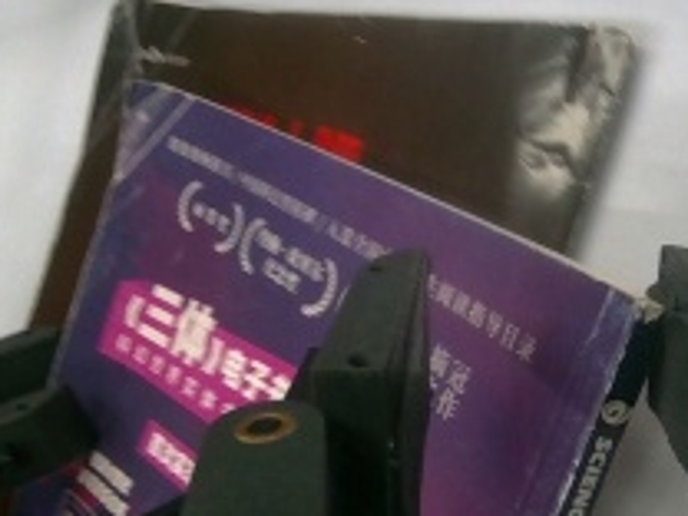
Where along the depth axis is the dark magazine at (x=441, y=110), counting from the camera (millimetres)?

161 millimeters.

Where along the depth axis is the purple magazine at (x=279, y=309), counting from the camera (millimetres)?

175 millimeters.

Where along the depth axis is pixel (x=322, y=438), counting from the camera (millimetres)?

67 millimeters.

Where along the depth axis is pixel (x=683, y=378), counting from the camera (millimetres)?

82 millimeters.

